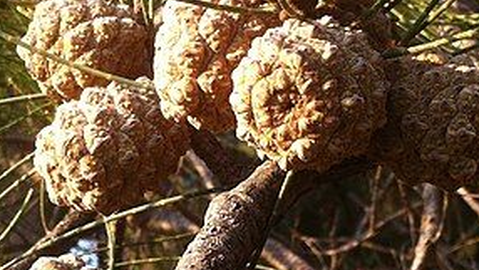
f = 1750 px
By my estimate, the brown cone at (x=310, y=94) is 27 cm from the camera.
The point at (x=454, y=89) sits 27 cm from the camera.
The point at (x=136, y=41) is at a depth of 30 cm.
